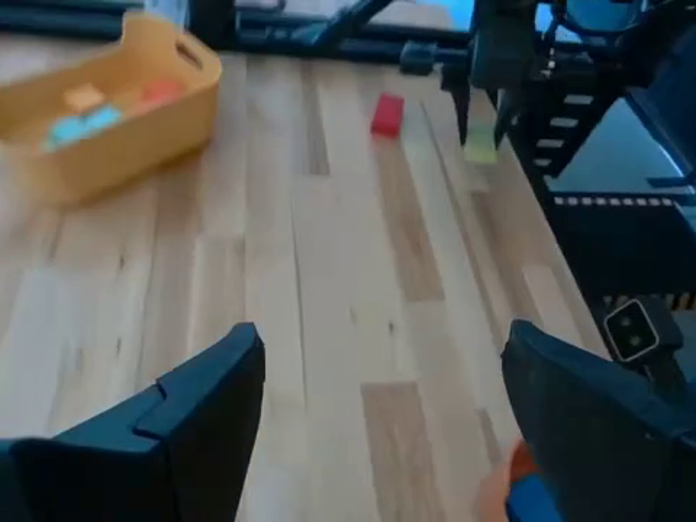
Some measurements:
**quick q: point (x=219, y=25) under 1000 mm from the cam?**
yes

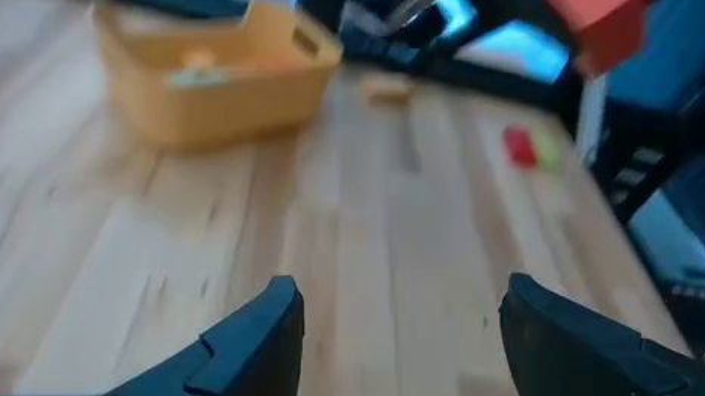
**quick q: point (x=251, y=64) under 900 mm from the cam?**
yes

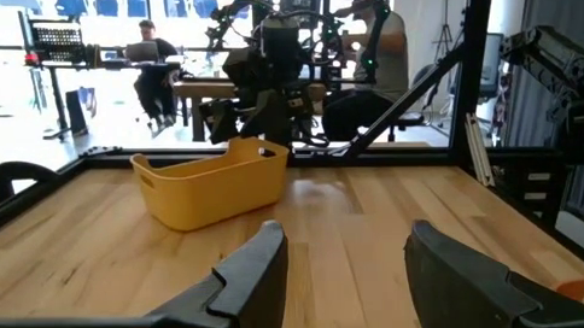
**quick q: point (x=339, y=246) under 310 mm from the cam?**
no

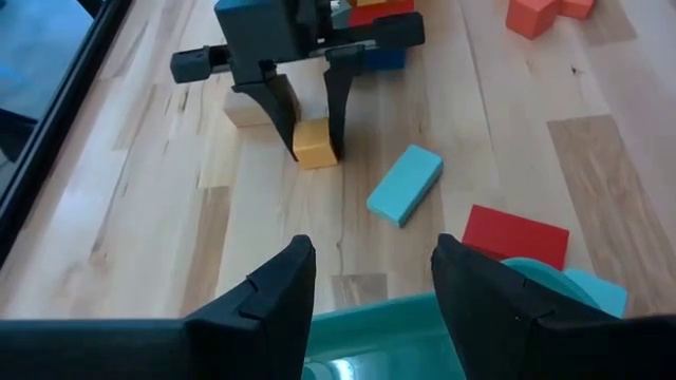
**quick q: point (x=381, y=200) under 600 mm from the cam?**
yes

